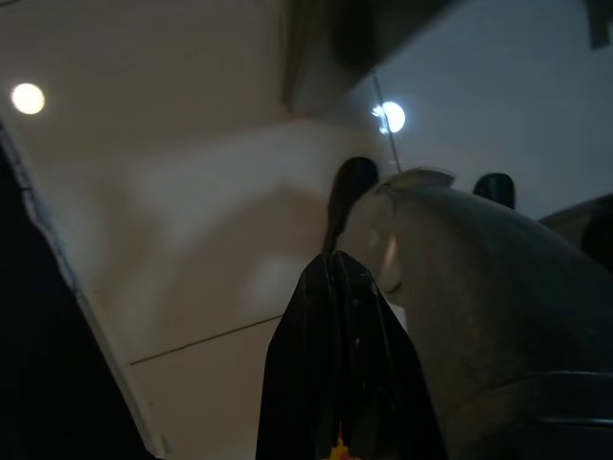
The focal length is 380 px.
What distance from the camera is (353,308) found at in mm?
80

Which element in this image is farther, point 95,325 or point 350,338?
point 95,325

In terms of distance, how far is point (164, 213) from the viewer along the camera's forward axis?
587 mm

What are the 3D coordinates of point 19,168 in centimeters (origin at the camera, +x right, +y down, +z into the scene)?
(-41.5, -9.0, 54.6)

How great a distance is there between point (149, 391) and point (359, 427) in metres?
0.67

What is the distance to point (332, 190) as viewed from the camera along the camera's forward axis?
605 millimetres

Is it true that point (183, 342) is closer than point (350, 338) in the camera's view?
No

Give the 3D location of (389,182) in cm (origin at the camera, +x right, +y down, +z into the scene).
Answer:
(8.3, -4.8, 38.7)

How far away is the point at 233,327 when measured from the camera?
63.6 cm

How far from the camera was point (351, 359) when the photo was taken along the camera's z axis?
7.2 cm

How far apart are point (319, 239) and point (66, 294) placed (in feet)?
1.32

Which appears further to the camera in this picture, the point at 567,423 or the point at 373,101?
the point at 373,101

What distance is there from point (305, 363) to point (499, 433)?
6.0 cm

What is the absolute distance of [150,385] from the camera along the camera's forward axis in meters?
0.64

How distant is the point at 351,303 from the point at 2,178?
2.125 ft

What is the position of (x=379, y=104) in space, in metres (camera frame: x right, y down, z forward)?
(0.112, -0.193, 0.588)

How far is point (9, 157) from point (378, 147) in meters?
0.54

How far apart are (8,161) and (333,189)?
1.561ft

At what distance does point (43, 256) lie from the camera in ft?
1.86

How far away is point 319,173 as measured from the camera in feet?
1.97

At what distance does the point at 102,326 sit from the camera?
0.61m
